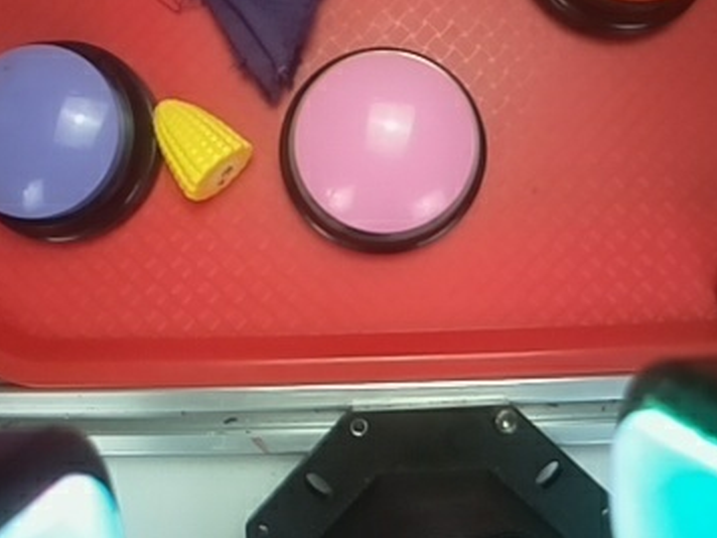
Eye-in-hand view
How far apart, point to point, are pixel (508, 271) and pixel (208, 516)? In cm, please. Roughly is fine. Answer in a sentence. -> I get 17 cm.
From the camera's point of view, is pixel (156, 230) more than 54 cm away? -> no
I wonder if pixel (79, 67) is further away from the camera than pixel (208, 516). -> no
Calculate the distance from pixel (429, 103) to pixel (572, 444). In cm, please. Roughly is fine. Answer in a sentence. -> It comes to 16 cm.
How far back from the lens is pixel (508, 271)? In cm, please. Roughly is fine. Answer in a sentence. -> Its depth is about 29 cm.
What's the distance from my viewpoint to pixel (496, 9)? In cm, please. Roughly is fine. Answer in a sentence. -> Its depth is about 28 cm.
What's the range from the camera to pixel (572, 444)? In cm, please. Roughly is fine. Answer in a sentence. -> It's 28 cm away.
